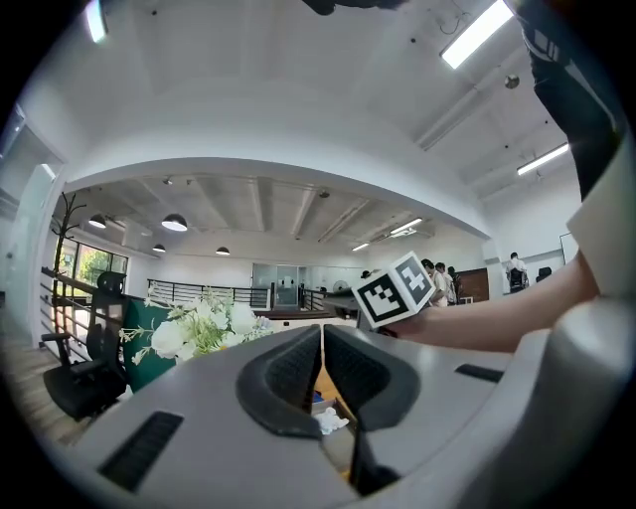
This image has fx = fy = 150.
Prompt: Of the two, the spot at column 331, row 181 and the spot at column 245, row 181, which one is farther back?
Response: The spot at column 245, row 181

Prompt: What's the distance to the spot at column 207, row 305 from the camera position?
Response: 0.16m

Prompt: Tell me how far into the scene the spot at column 262, row 137 sits, measured from the camera.
Response: 1.12m

Prompt: Camera distance of the spot at column 363, row 138?
Response: 1.51m

